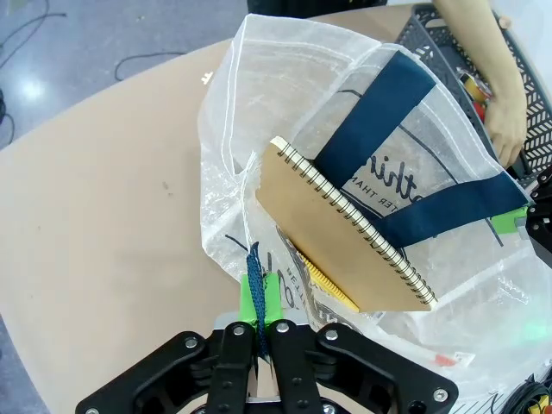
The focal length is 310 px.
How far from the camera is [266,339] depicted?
0.106 metres

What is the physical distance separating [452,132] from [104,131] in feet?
1.294

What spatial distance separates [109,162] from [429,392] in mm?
405

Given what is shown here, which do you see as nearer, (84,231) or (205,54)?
(84,231)

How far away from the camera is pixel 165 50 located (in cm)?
133.6

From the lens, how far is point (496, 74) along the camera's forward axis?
0.981 feet

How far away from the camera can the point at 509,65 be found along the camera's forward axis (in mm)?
283

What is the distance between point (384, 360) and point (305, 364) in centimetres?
2.5

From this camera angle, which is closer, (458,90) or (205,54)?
(458,90)

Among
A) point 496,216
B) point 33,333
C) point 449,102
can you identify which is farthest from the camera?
point 33,333

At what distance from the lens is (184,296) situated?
1.161ft

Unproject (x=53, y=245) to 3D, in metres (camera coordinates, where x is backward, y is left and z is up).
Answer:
(-0.335, 0.291, -0.044)

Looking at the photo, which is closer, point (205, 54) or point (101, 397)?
point (101, 397)

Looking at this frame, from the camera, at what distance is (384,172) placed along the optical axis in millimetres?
233

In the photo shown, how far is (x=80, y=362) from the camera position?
1.051 feet

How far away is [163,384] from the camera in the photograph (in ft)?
0.272

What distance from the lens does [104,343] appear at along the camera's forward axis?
1.084 feet

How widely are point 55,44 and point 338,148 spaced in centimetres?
187.5

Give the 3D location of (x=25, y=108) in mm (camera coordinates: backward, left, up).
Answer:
(-1205, 1322, 546)

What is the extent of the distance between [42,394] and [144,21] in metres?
1.692

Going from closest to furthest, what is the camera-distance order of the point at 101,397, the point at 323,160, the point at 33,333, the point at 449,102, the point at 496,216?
the point at 101,397
the point at 449,102
the point at 496,216
the point at 323,160
the point at 33,333

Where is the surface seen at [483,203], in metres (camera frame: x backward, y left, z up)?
(-0.191, -0.149, 0.006)

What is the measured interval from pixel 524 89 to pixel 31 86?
1.967m
